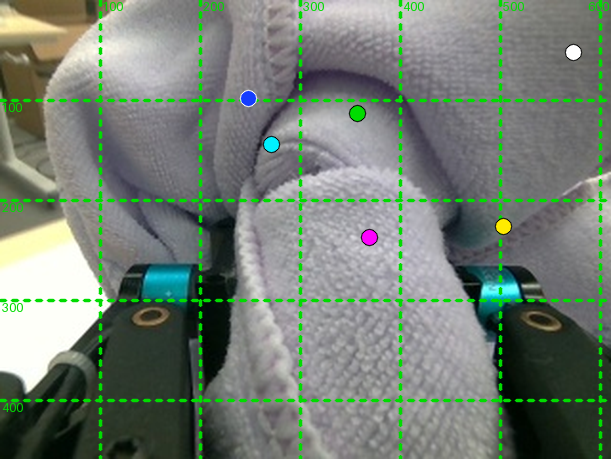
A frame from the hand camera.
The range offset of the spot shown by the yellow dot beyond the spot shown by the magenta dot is 1.1 inches.
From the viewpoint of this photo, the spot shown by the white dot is 3.2 inches away.
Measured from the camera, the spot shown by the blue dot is 3.3 inches away.
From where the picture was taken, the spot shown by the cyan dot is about 3.2 inches away.
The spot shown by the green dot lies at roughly 3.1 inches from the camera.
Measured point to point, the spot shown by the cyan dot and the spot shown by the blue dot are 0.4 inches apart.
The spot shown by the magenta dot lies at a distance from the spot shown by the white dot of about 2.2 inches.
